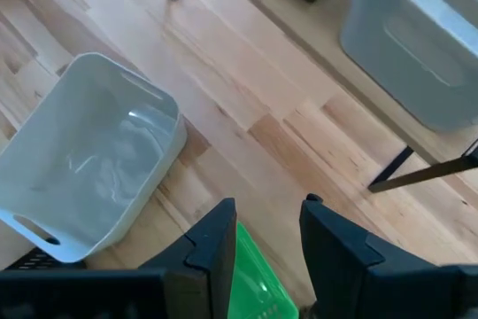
Q1. Suppose the planner mirrors the frame horizontally. Which side, left or right, holds the black shelf leg at (439, 167)?
A. left
B. right
A1. A. left

Q2. Suppose another picture is butted against this photo's left edge. Is the black shelf leg at (439, 167) nearer that shared border than the opposite edge?
A. yes
B. no
A2. B. no

